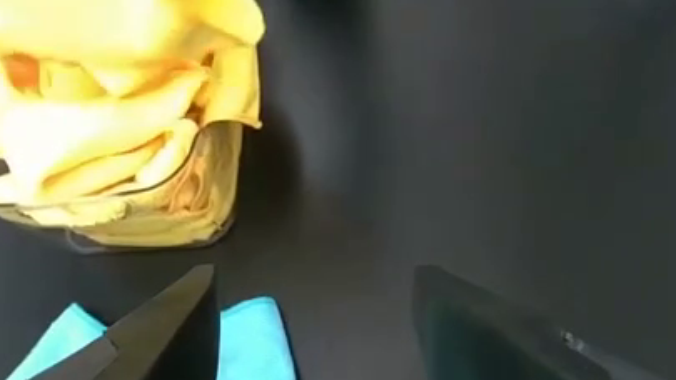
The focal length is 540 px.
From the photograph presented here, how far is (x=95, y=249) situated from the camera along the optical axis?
1.285 ft

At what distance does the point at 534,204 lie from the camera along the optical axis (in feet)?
1.185

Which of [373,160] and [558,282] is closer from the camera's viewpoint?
[558,282]

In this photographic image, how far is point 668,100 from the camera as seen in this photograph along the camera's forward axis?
0.380 metres

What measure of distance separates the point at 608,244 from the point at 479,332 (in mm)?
296

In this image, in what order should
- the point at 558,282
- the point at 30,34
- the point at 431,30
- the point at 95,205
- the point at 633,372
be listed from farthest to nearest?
the point at 431,30
the point at 558,282
the point at 95,205
the point at 30,34
the point at 633,372

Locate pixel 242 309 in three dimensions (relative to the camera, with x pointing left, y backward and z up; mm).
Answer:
(62, -343, -77)

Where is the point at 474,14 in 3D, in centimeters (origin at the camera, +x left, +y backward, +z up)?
(-10.5, -44.1, 13.7)

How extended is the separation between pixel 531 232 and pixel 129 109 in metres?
0.253

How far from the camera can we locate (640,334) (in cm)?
31.7

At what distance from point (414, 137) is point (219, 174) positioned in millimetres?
144

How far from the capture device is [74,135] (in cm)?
28.4

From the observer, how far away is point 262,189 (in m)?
0.398

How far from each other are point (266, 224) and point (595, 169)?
21.8 cm

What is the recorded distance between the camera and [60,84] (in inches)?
11.53

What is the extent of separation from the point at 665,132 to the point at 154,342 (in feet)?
1.257

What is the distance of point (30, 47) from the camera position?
0.826ft

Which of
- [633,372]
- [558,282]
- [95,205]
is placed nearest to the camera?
[633,372]

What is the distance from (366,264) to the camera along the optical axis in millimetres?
359

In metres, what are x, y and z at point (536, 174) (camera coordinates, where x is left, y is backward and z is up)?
(-0.128, -0.371, 0.010)

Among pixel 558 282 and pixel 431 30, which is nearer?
pixel 558 282

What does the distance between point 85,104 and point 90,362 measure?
262 millimetres

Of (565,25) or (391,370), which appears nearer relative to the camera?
(391,370)
